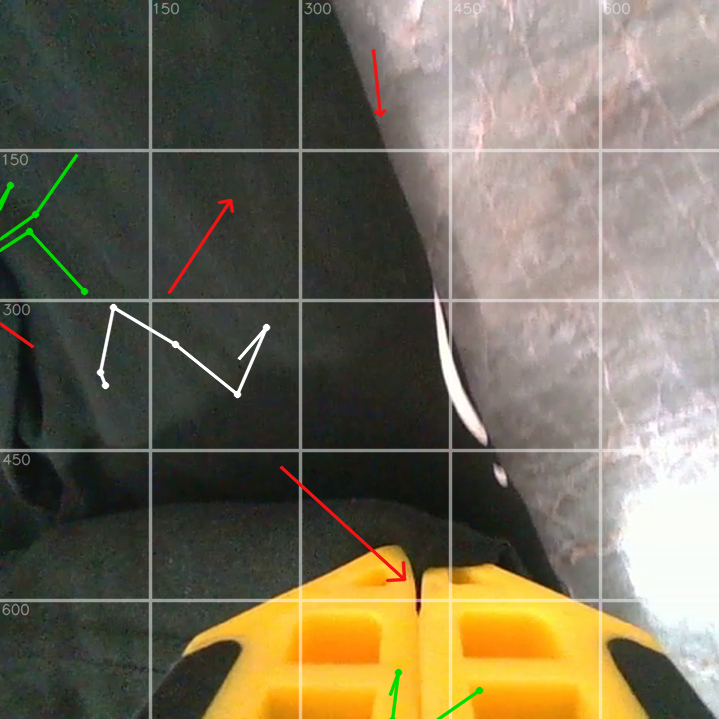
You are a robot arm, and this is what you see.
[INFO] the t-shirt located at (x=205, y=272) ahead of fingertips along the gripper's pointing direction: 5.9 cm
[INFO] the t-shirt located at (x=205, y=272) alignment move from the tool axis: 4.9 cm left, then 3.1 cm up
